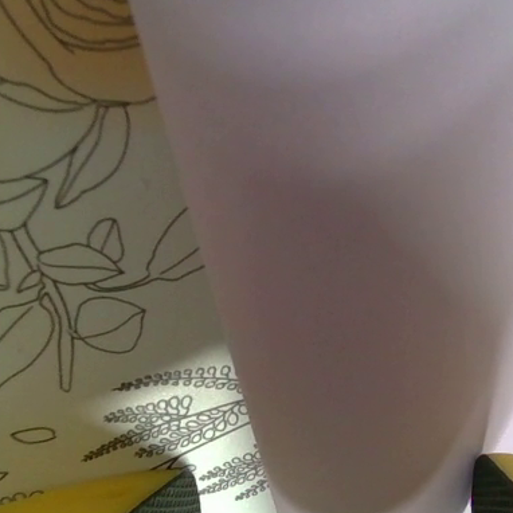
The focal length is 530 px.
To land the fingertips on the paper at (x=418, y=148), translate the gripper 12 millimeters to the right, 57 millimeters up and 4 millimeters forward.
